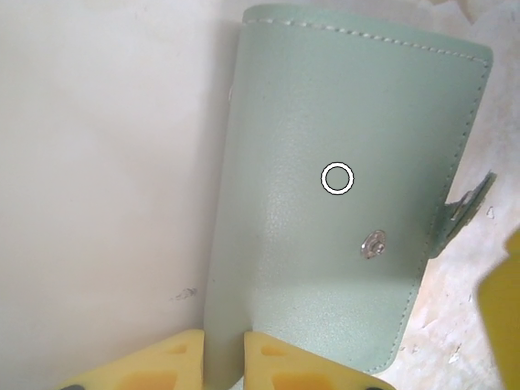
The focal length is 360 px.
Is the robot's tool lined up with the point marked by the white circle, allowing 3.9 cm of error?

no

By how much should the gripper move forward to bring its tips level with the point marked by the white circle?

1.2 cm

